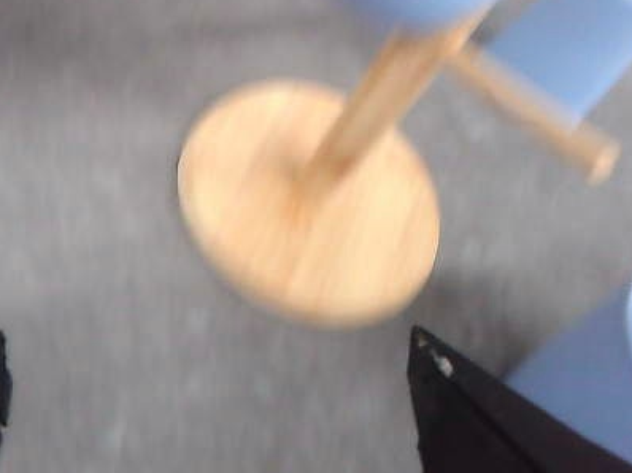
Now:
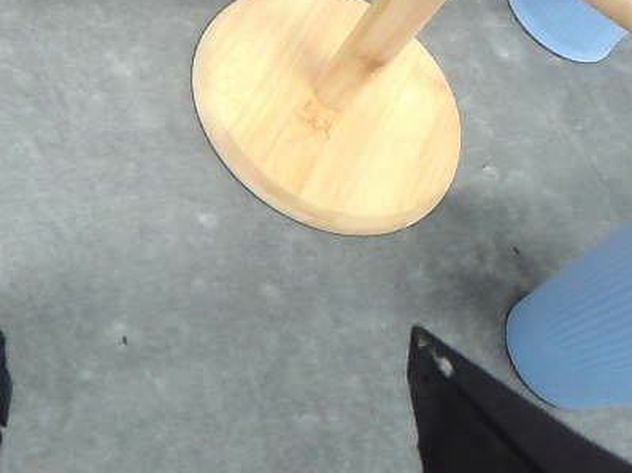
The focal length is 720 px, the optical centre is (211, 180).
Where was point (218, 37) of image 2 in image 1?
[199, 144]
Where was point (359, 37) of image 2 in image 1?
[332, 142]
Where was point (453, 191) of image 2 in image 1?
[436, 271]
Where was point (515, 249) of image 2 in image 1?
[501, 325]
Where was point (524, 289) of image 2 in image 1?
[512, 360]
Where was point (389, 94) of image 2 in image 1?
[366, 184]
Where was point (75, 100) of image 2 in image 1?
[67, 216]
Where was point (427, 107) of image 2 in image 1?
[403, 193]
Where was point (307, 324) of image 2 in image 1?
[303, 419]
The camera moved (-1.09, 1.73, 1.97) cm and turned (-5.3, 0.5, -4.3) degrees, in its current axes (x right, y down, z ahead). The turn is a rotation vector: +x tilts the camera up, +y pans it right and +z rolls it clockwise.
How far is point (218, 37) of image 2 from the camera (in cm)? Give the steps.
Same point in image 1: (199, 144)
Lens distortion: small
Corrected for the turn = (199, 144) rotated by (5.3, -0.5, 4.3) degrees = (198, 76)
Shift in y = 76 - 37 = 39 px
Pixels from centre = 76 - 180 = -104 px
Depth = (focal length * move down - pixels from centre * move ahead) / shift = (720 * 1.73 - (-104) * 1.97) / 39 = (1245.6 - (-204.88)) / 39 = 1450.48 / 39 = 37.2 cm
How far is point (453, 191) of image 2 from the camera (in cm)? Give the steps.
Same point in image 1: (436, 271)
Lens distortion: small
Corrected for the turn = (436, 271) rotated by (5.3, -0.5, 4.3) degrees = (422, 220)
Shift in x = 422 - 453 = -31 px
Pixels from centre = 422 - 211 = 211 px
Depth = (focal length * move right - pixels from centre * move ahead) / shift = (720 * (-1.09) - 211 * 1.97) / (-31) = (-784.8 - 415.67) / (-31) = -1200.47 / (-31) = 38.7 cm
